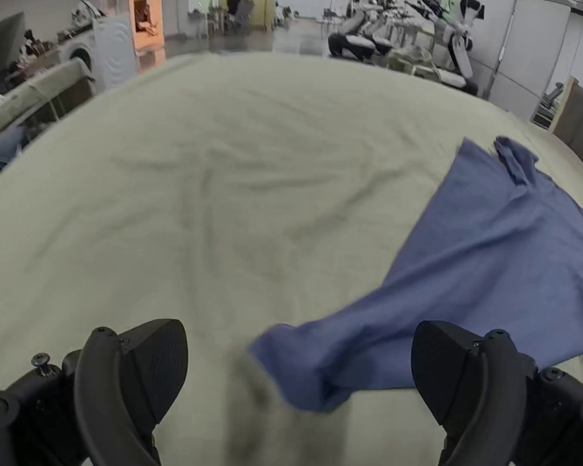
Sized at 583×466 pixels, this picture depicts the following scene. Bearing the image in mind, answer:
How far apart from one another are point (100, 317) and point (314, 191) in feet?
0.739

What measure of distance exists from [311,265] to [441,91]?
2.893 feet

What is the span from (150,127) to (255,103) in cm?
19.1

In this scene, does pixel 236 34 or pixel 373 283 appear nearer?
pixel 373 283

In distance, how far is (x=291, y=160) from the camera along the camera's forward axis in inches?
10.74

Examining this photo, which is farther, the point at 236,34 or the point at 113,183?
the point at 236,34

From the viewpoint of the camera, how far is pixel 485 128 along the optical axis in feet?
1.468

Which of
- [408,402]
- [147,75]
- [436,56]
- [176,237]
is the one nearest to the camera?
[408,402]

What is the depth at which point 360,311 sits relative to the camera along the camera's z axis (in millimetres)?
159

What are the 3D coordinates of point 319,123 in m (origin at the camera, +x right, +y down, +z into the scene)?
(0.043, -0.168, 0.342)

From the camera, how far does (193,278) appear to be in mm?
173

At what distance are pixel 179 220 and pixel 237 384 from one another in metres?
0.147

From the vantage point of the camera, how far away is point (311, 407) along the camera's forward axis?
4.79 inches

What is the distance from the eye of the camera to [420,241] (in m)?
0.202

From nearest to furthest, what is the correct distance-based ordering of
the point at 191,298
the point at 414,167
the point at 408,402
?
the point at 408,402 < the point at 191,298 < the point at 414,167

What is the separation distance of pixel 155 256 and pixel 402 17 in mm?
5045

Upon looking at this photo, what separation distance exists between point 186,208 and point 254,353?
146 mm

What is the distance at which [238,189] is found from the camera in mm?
236

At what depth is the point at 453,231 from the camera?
211 millimetres

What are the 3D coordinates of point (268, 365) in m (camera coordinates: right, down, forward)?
(-0.015, 0.083, 0.137)

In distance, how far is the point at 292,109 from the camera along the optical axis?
37.4 cm

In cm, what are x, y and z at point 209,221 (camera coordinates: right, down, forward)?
(-7.4, -1.0, 20.8)

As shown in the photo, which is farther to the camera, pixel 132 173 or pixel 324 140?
pixel 324 140
